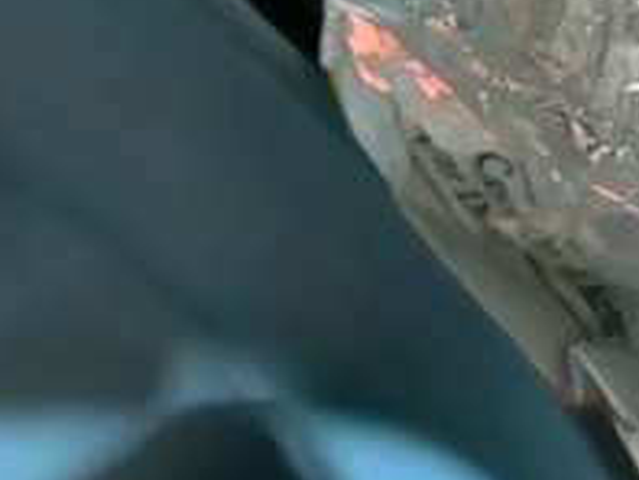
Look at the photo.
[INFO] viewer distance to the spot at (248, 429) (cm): 12.1
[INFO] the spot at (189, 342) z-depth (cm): 11.8
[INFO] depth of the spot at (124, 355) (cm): 12.2
